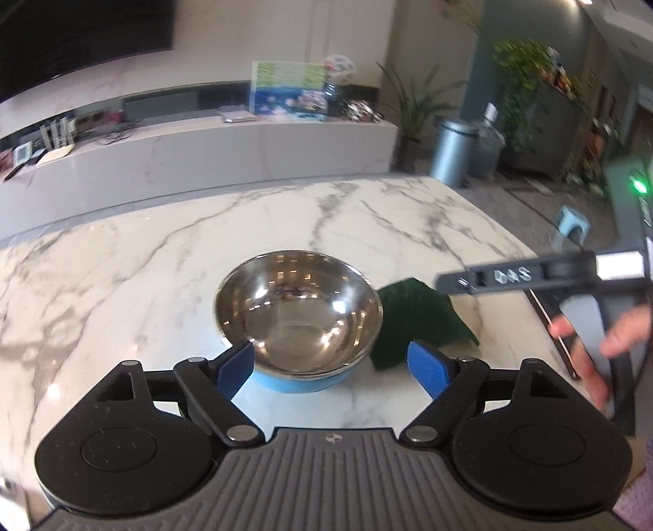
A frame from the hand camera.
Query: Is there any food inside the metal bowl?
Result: No, it's empty.
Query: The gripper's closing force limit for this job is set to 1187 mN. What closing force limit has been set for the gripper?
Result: The closing force limit is set to 1187 mN.
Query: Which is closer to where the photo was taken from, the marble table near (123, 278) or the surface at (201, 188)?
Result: marble table near (123, 278)
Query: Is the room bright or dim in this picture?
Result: Fairly bright indoor lighting.
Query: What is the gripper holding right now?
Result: The gripper doesn't appear to be holding anything.
